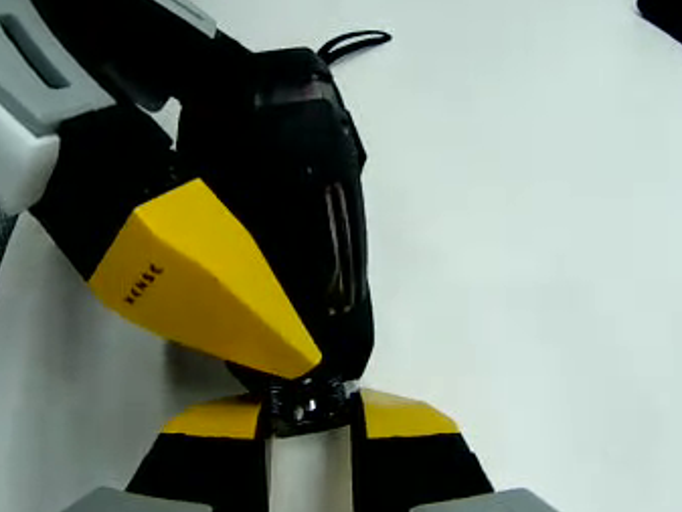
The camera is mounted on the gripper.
(1) The black bag at (x=302, y=173) and point (x=365, y=330): which of them is farther from the lens? Reply in plain English.
Solution: It would be point (x=365, y=330).
(2) Who is nearer to the camera, point (x=545, y=476) or point (x=29, y=306)? Reply in plain English.
Solution: Point (x=545, y=476) is nearer.
(3) depth of point (x=650, y=284)
Report lengths in m. A rough figure will do. Reply in plain English.
Solution: Somewhere near 0.15 meters.
